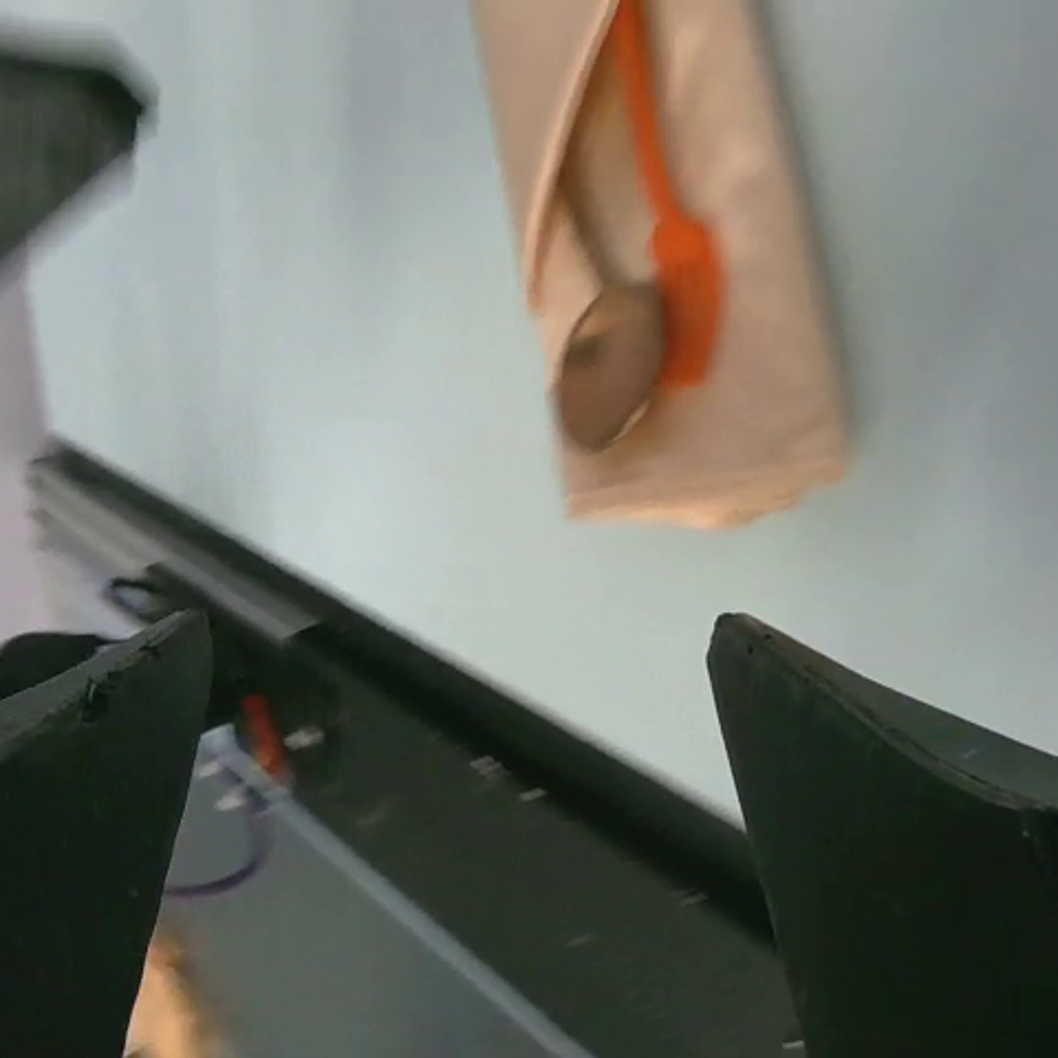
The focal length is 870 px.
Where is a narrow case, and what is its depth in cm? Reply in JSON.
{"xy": [754, 287], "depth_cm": 23.3}
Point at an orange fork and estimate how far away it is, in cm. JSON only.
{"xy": [677, 243], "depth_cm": 24.3}
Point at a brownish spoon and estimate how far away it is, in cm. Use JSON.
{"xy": [605, 366], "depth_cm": 26.5}
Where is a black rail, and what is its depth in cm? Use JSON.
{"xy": [479, 728], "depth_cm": 39.2}
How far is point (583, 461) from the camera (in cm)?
27.5
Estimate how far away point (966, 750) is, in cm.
8.7
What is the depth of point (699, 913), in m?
0.318
